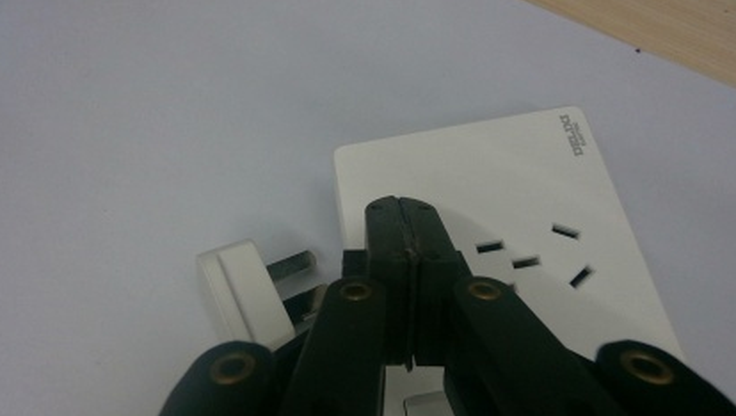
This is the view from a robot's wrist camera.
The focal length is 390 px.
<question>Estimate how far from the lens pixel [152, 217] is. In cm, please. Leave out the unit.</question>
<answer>14.7</answer>
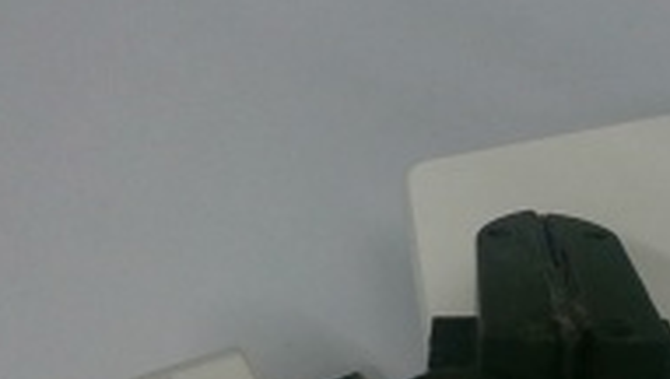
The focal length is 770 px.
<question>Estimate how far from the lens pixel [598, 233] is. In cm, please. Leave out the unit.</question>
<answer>9.0</answer>
